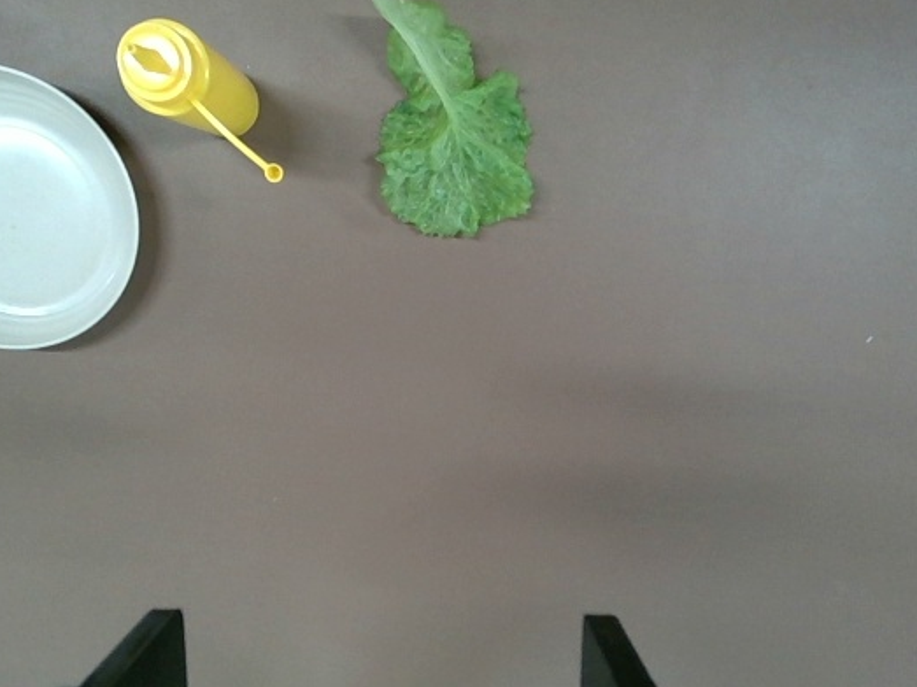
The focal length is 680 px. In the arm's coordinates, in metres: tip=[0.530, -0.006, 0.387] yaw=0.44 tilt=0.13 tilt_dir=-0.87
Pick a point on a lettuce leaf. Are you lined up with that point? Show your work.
Lettuce leaf: pixel (454, 139)
Where the gripper would land: (398, 343)
Error right in the picture ~ 0.044 m
Error up in the picture ~ 0.150 m
Picture right, in the arm's axes = (cos(yaw), sin(yaw)) = (cos(0.44), sin(0.44)) = (0.905, 0.426)
Picture up, in the arm's axes = (-sin(yaw), cos(yaw)) = (-0.426, 0.905)
Move = error right * picture right + error up * picture up = 0.044 * (0.905, 0.426) + 0.150 * (-0.426, 0.905) = (-0.024, 0.154) m
New position = tip + move = (0.530, -0.006) + (-0.024, 0.154) = (0.506, 0.148) m
Length of the move = sqrt((-0.024)**2 + 0.154**2) = 0.156 m
Lined up (within 0.02 m)? 0.156 >= 0.02, so no
